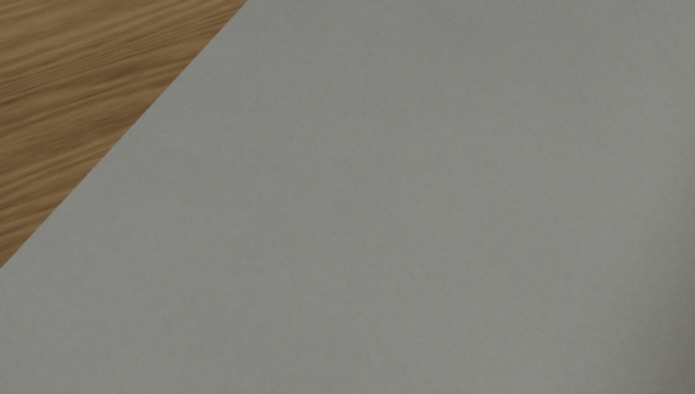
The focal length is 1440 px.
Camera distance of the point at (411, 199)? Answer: 17.4cm
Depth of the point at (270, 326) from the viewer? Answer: 16.1cm
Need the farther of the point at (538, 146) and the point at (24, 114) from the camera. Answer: the point at (24, 114)
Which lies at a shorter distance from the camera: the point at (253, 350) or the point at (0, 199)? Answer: the point at (253, 350)
